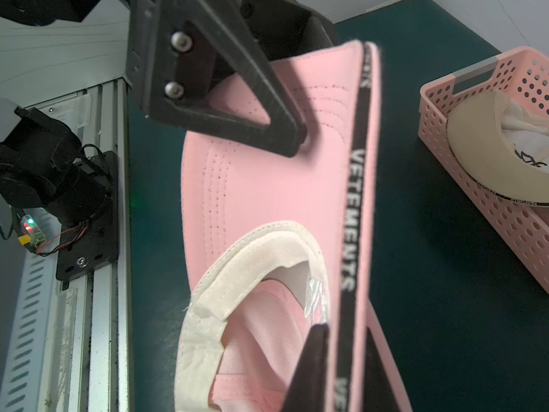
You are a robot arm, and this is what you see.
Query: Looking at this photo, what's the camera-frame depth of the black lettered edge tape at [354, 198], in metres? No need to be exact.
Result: Roughly 0.06 metres from the viewpoint.
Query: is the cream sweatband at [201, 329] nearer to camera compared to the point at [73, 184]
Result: Yes.
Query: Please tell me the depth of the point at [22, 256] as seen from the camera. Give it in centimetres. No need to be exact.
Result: The point at [22, 256] sits about 48 centimetres away.
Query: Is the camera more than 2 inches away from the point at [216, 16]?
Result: Yes.
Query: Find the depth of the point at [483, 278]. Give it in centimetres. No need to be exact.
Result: I'd estimate 31 centimetres.
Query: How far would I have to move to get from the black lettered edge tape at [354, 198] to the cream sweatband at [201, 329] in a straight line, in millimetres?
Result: Around 138 millimetres, point to point.
